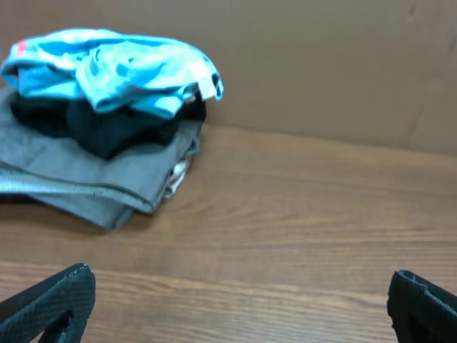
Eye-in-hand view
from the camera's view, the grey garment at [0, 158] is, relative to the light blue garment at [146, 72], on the left.
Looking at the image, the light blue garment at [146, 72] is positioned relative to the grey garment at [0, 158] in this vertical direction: up.
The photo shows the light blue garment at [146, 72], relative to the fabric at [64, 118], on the right.
